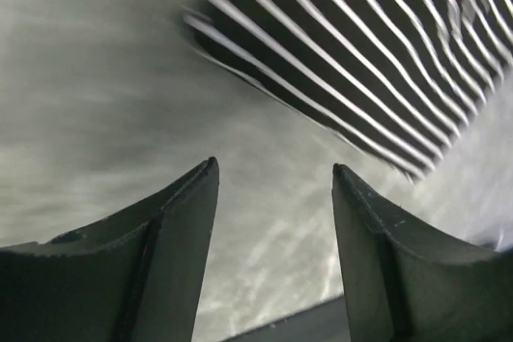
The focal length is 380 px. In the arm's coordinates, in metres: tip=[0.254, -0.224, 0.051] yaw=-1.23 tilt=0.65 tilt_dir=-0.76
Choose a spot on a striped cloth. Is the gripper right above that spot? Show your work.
Striped cloth: at (378, 11)
Going straight down, the gripper lands at: (227, 120)
Offset right in the picture ≈ 0.085 m
Offset up in the picture ≈ 0.038 m
Picture right, in the arm's axes = (cos(yaw), sin(yaw)) = (cos(-1.23), sin(-1.23)) = (0.334, -0.942)
Picture up, in the arm's axes = (-sin(yaw), cos(yaw)) = (0.942, 0.334)
Move = offset right * picture right + offset up * picture up = 0.085 * (0.334, -0.942) + 0.038 * (0.942, 0.334) = (0.064, -0.067) m
Target = tip + move = (0.254, -0.224) + (0.064, -0.067) = (0.318, -0.291) m
Distance to move = sqrt(0.064^2 + (-0.067)^2) = 0.093 m
Lined up (within 0.02 m)? 0.093 >= 0.02, so no
